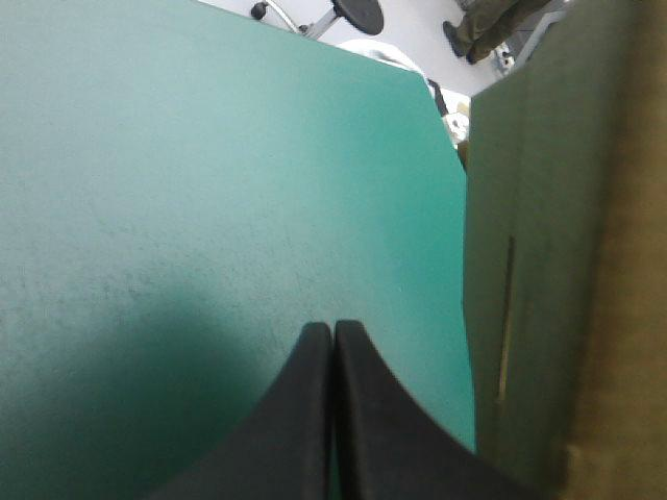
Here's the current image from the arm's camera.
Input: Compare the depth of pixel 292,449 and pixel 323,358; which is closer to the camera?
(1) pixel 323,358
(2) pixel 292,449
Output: 2
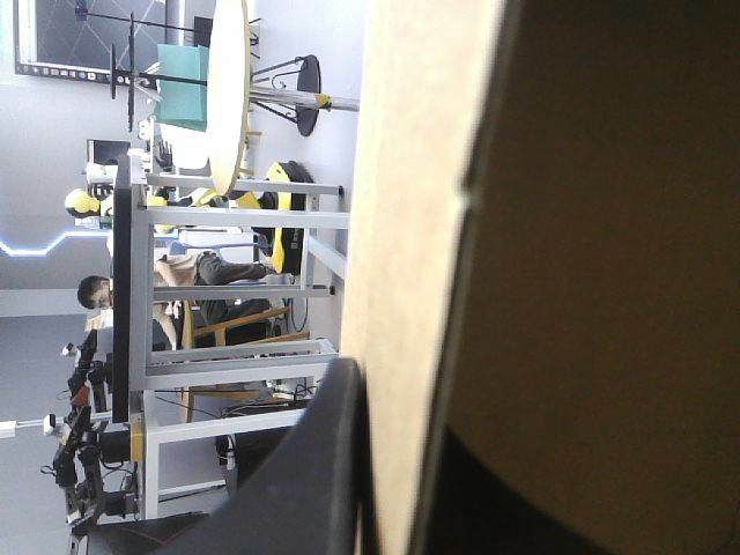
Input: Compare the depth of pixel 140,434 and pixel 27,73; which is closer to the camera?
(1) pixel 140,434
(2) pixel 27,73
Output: 1
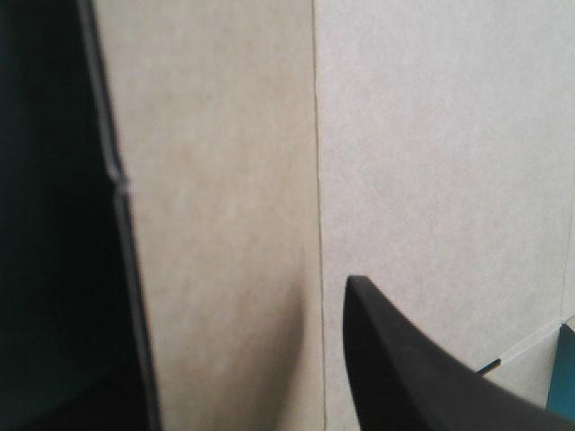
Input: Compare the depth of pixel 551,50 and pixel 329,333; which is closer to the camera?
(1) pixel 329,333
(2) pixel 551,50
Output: 1
